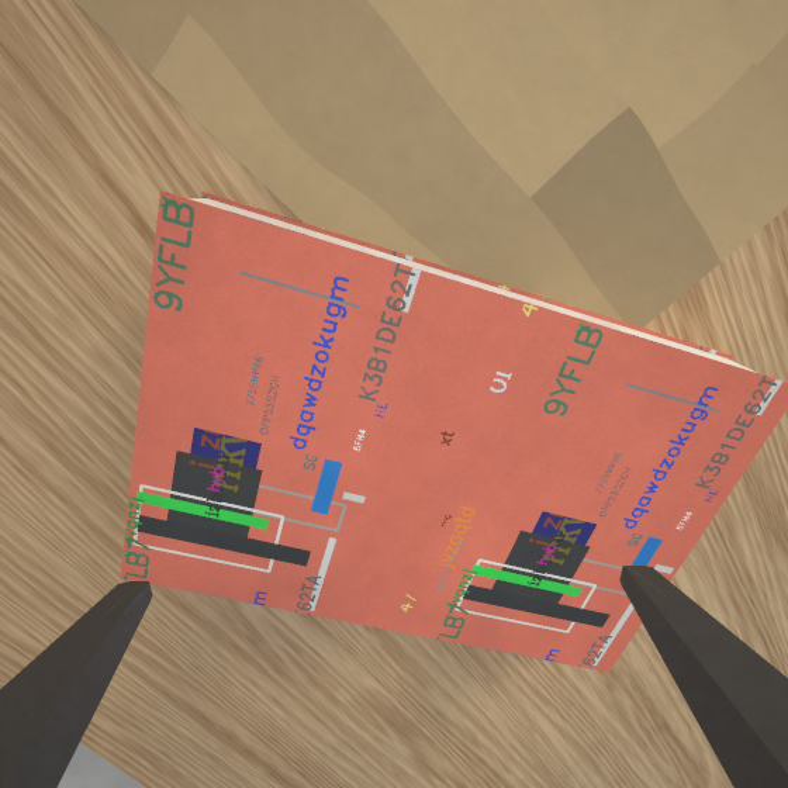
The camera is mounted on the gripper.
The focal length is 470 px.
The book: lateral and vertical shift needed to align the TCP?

Right: 1.0 cm; up: 0.3 cm

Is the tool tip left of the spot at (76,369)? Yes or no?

No

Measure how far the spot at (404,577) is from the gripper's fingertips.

7.9 cm

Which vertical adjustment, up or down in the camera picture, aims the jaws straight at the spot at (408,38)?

Up

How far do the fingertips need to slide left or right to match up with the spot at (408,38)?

Right: 0.8 cm

